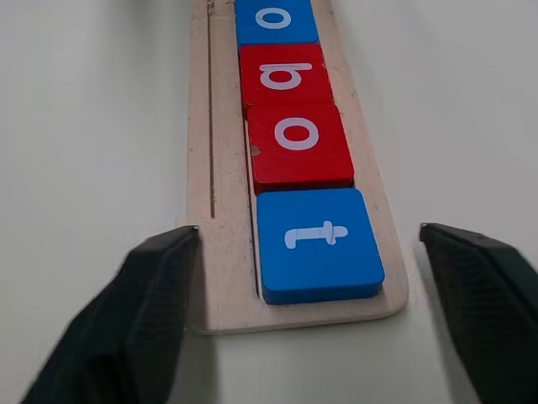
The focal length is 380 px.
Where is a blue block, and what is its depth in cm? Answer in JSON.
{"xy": [326, 259], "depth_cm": 9.8}
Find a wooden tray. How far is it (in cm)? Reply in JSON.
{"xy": [226, 303], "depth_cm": 10.1}
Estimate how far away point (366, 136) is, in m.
0.134
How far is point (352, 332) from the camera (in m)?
0.105
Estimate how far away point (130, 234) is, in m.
0.116
